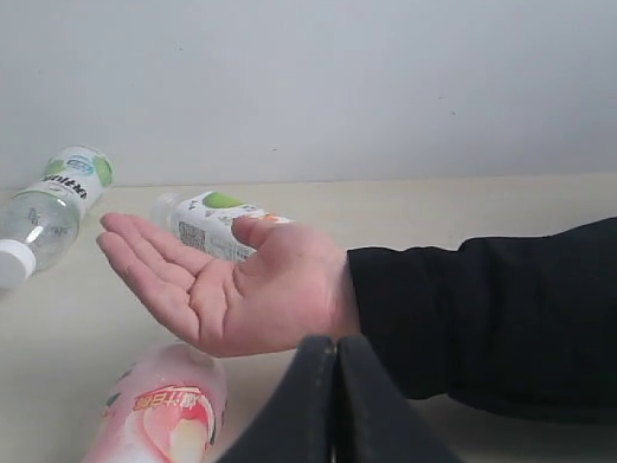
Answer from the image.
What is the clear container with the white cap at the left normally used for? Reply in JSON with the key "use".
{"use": "holding a drink"}
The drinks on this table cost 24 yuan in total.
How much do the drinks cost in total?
The drinks cost 24 yuan in total.
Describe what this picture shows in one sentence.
A person's hand in a dark sleeve is held palm up over a light tabletop with several bottles lying on it, and dark gripper fingers show at the bottom edge.
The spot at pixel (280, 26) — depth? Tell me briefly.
61.2 cm, roughly.
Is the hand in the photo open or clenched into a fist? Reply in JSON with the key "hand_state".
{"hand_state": "open"}
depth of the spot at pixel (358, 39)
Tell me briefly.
It's about 61.2 cm away.
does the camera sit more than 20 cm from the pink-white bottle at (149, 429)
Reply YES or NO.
YES
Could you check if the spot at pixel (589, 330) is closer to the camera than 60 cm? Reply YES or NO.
YES
